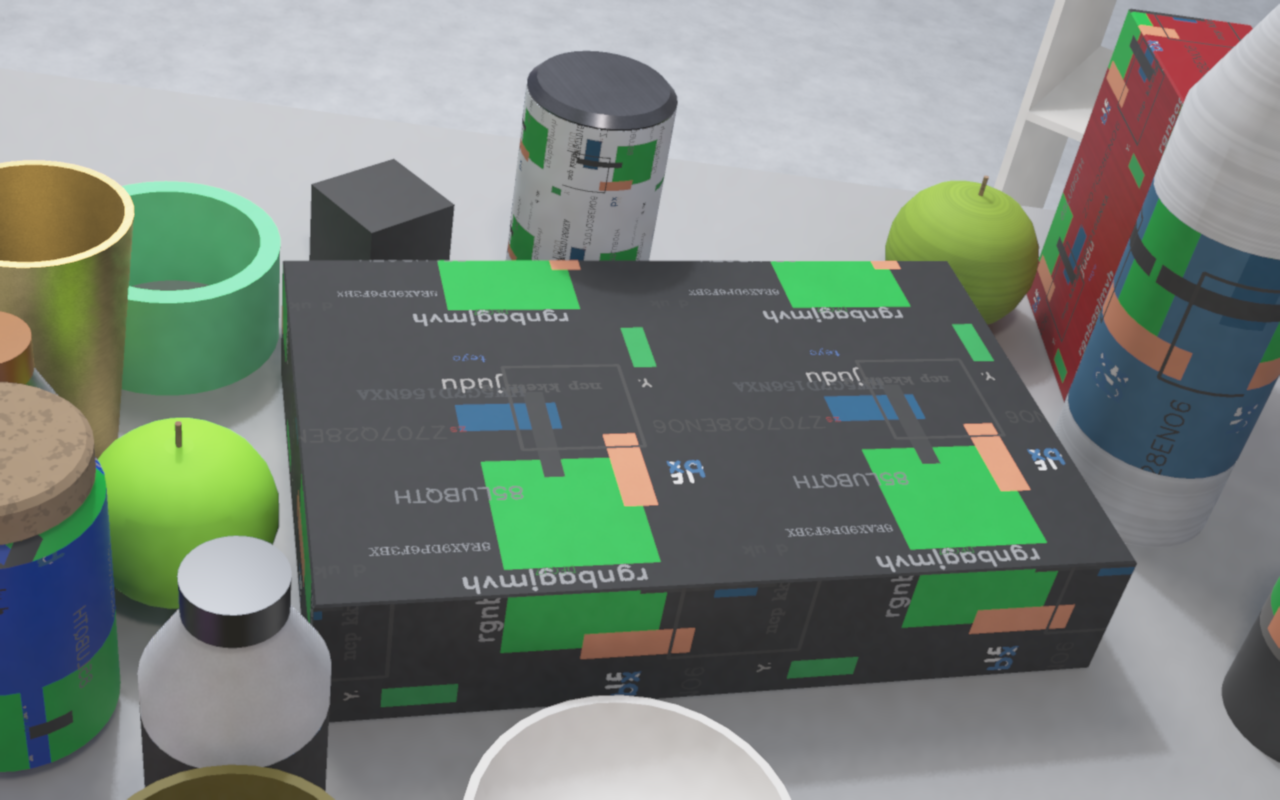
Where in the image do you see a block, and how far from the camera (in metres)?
[379,217], 0.728 metres

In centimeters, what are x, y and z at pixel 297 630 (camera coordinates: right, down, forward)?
(-9.6, 6.5, 45.5)

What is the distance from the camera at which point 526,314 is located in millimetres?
666

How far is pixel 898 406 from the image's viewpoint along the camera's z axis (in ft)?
2.15

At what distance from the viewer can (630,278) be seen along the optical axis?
698 millimetres

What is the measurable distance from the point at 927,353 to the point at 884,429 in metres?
0.06

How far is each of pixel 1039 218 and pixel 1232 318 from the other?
29.4cm

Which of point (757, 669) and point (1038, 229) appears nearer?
point (757, 669)

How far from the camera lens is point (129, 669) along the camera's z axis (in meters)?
0.57

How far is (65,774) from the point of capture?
52.9cm

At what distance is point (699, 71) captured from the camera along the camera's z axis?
2355 millimetres

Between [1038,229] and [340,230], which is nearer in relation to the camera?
[340,230]

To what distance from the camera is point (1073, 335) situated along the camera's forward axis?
772mm

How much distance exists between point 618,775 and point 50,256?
0.977ft

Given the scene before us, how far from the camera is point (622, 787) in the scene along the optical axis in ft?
1.81

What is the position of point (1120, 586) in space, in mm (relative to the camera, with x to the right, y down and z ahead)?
(180, 70, 609)

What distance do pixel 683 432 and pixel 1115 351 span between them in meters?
0.19

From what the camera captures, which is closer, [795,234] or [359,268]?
[359,268]
